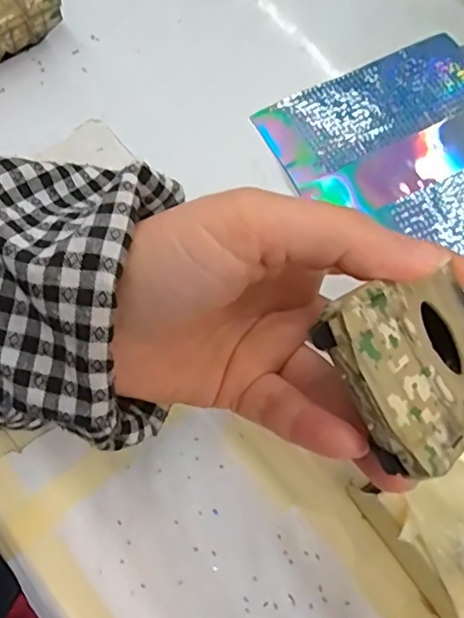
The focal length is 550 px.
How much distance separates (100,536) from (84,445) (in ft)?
0.125

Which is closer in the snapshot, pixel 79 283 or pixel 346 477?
pixel 79 283

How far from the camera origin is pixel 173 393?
0.192 metres

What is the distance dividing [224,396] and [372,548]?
10.4 centimetres

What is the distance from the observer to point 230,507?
0.786ft

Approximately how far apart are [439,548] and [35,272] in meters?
0.180

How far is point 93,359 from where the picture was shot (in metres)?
0.149

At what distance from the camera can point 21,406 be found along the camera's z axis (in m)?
0.159

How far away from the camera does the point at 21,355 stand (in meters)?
0.157

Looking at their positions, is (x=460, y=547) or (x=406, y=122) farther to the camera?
(x=406, y=122)

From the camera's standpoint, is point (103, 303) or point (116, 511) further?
point (116, 511)

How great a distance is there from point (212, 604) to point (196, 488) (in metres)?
0.046

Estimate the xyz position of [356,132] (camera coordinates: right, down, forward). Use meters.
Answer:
(0.063, -0.092, 0.296)

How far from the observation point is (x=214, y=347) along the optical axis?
0.196 metres

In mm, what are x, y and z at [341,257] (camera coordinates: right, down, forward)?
(29, -14, 156)

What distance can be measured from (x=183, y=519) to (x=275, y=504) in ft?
0.133

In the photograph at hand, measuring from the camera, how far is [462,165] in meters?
0.303

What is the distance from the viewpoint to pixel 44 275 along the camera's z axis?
14.6 cm

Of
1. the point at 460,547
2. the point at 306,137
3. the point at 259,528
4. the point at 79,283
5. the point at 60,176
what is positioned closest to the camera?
the point at 79,283

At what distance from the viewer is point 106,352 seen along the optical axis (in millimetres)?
150

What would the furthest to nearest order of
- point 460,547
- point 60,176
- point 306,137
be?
1. point 306,137
2. point 460,547
3. point 60,176

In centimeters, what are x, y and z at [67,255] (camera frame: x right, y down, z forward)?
(-4.6, -1.5, 14.7)

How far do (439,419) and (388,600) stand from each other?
13.0 cm
